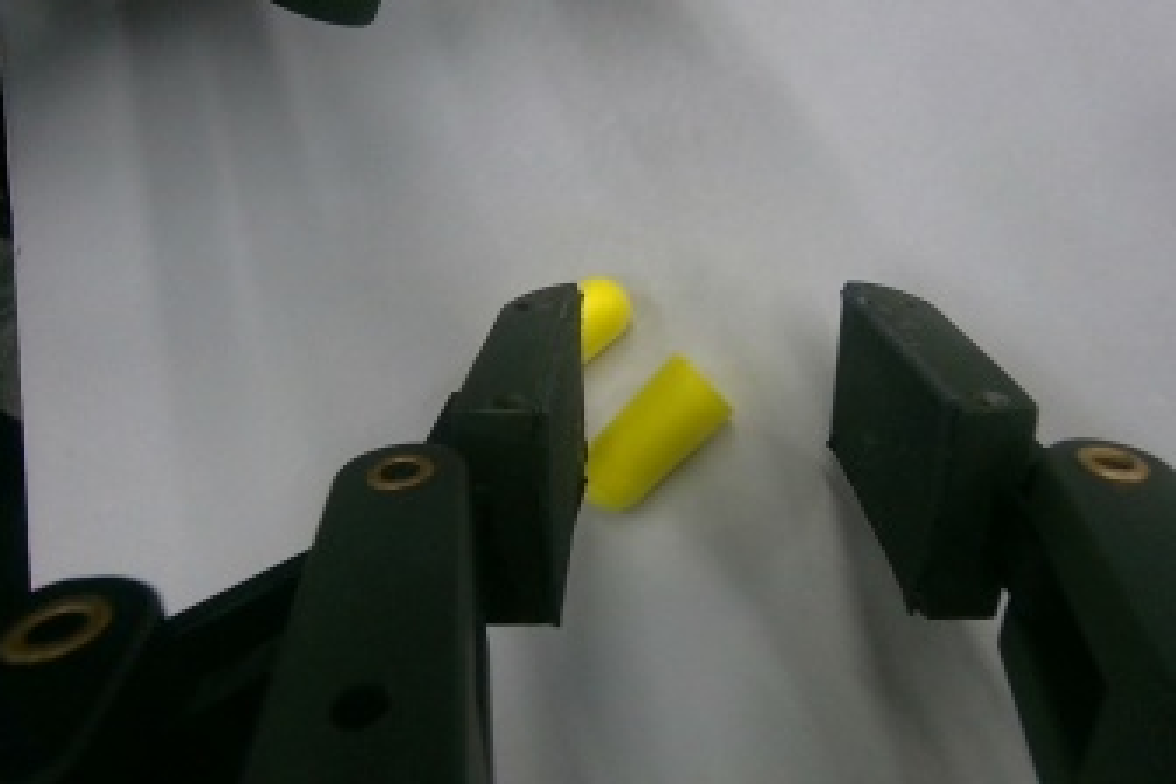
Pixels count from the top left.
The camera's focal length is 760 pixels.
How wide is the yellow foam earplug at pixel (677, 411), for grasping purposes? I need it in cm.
1.0 centimetres.

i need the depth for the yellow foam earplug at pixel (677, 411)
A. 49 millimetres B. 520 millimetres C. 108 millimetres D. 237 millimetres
C

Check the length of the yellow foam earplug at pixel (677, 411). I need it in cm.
2.4 centimetres.

